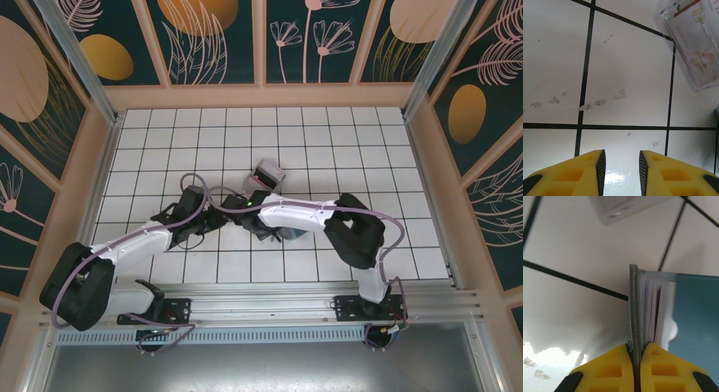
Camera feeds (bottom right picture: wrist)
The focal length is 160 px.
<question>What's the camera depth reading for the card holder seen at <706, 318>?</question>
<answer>It's 0.132 metres away.</answer>
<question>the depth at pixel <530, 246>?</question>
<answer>That's 0.105 metres.</answer>
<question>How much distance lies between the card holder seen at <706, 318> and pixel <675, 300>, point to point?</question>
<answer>It's about 0.032 metres.</answer>
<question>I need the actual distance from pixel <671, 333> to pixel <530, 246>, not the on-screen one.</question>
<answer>Estimated: 0.122 metres.</answer>
